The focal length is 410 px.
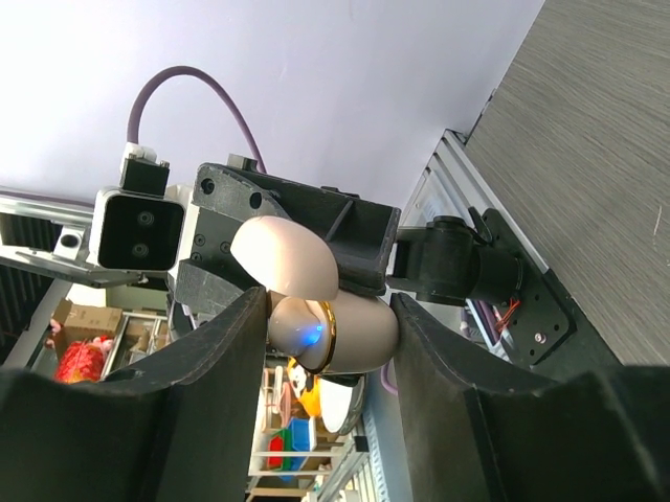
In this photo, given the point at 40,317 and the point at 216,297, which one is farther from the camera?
the point at 40,317

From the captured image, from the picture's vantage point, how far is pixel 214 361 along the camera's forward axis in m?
0.08

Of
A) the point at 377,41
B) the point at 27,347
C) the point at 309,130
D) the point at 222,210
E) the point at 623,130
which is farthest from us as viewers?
the point at 27,347

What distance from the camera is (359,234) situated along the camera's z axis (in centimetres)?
18.9

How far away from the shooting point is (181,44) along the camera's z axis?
1.814 feet

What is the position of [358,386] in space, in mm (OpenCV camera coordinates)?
(41, 256, 770)

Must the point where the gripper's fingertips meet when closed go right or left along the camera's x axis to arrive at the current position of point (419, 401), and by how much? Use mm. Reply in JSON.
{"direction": "right", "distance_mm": 22}

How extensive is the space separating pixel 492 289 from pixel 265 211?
1.075 feet

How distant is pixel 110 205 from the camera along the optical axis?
205mm

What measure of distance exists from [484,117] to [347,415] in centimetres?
56.1

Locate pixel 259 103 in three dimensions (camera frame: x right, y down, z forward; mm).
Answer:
(-118, -224, 619)

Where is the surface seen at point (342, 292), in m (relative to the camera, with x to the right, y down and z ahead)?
(0.002, 0.012, 0.120)

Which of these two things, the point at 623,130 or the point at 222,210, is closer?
the point at 222,210

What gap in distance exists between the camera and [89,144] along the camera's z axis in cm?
63.3

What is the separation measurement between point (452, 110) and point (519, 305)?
35.7 cm

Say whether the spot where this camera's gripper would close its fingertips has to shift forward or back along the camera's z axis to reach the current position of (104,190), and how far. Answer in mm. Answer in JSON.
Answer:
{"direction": "forward", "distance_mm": 65}

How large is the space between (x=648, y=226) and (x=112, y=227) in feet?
1.27

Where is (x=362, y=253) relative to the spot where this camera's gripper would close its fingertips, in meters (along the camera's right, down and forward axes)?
(0.012, -0.017, 0.004)

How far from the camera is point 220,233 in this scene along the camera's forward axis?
0.21 metres

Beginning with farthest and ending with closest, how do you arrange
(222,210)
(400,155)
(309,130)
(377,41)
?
1. (400,155)
2. (309,130)
3. (377,41)
4. (222,210)

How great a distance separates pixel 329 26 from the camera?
0.56 m

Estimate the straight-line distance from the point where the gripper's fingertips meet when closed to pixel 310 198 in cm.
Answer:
6.6

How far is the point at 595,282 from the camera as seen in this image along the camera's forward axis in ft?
1.21

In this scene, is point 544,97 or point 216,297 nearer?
point 216,297

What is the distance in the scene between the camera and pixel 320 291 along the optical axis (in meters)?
0.11

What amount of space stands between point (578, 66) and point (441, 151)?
26.4 cm

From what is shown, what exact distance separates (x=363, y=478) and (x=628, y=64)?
0.73m
